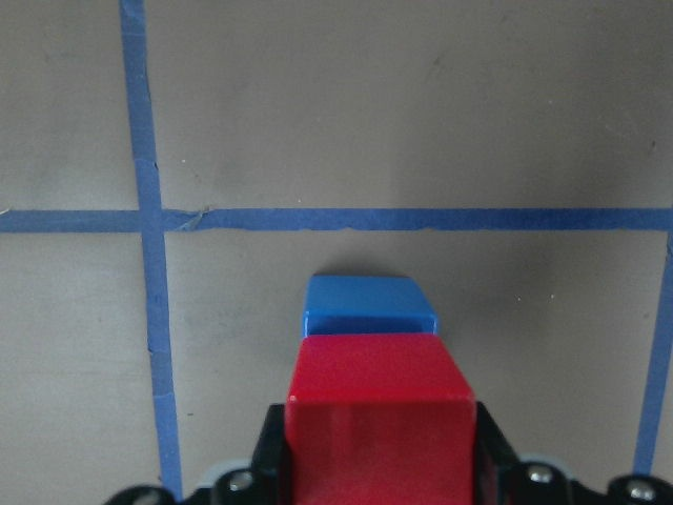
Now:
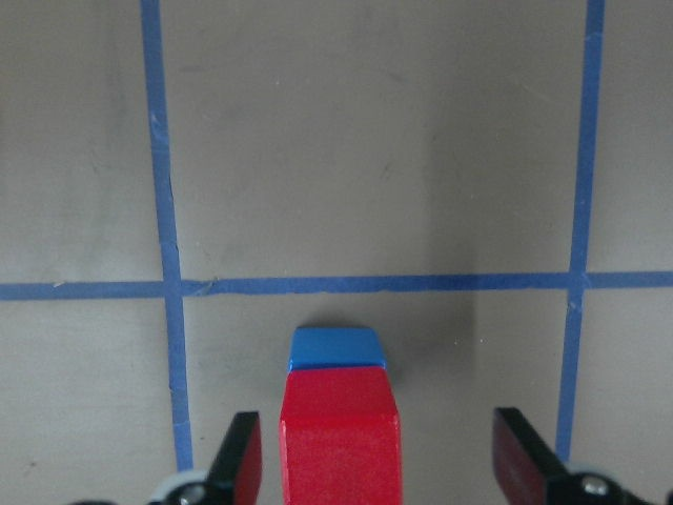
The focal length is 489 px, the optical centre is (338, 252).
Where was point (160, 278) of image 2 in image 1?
[134, 206]
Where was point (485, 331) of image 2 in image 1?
[558, 285]
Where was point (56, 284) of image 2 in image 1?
[0, 212]
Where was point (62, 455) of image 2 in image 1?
[15, 431]
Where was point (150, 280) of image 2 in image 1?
[122, 209]
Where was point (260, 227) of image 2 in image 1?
[266, 140]
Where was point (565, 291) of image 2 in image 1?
[664, 234]
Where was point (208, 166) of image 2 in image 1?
[197, 54]
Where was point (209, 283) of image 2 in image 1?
[199, 214]
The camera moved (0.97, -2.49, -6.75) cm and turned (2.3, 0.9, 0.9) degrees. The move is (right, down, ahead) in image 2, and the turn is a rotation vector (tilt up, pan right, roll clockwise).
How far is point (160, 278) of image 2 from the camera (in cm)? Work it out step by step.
Match in image 1: (134, 206)
Lens distortion: small
Without the rotation = (134, 206) rotated by (-2.3, -0.9, -0.9) degrees = (125, 229)
Parallax in y = 229 - 278 = -49 px
Pixels from centre = 229 - 252 = -23 px
Depth = (focal length * move down - pixels from centre * move ahead) / parallax = (489 * (-2.49) - (-23) * (-6.75)) / (-49) = (-1217.61 - 155.25) / (-49) = -1372.86 / (-49) = 28.0 cm
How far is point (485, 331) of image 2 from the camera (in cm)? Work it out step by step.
Match in image 1: (558, 285)
Lens distortion: small
Without the rotation = (558, 285) rotated by (-2.3, -0.9, -0.9) degrees = (550, 301)
Parallax in x = 550 - 485 = 65 px
Pixels from centre = 550 - 338 = 212 px
Depth = (focal length * move right - pixels from centre * move ahead) / parallax = (489 * 0.97 - 212 * (-6.75)) / 65 = (474.33 - (-1431)) / 65 = 1905.33 / 65 = 29.3 cm
